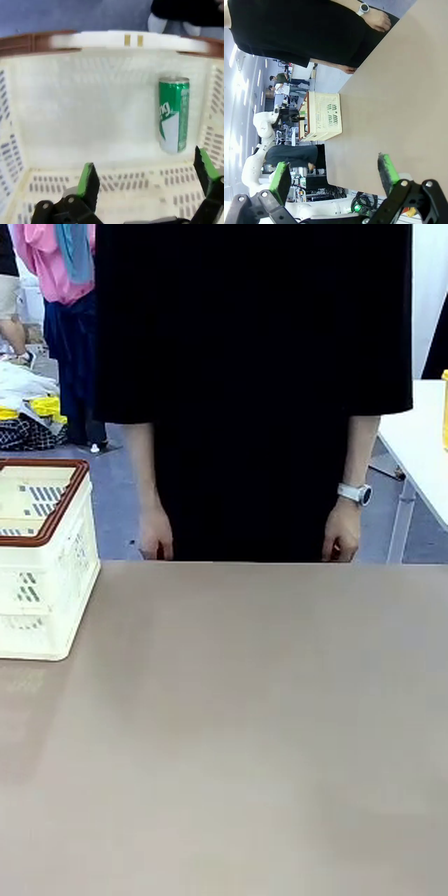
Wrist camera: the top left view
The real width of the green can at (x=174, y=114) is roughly 5.0 centimetres.
